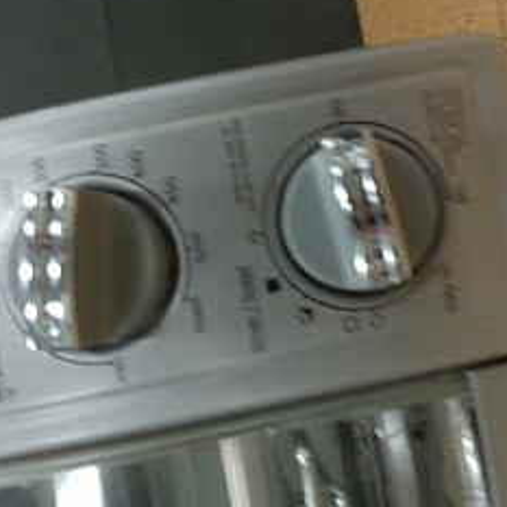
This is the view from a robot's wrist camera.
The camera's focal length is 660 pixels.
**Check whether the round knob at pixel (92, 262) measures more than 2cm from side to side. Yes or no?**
yes

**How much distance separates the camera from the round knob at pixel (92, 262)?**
0.137m

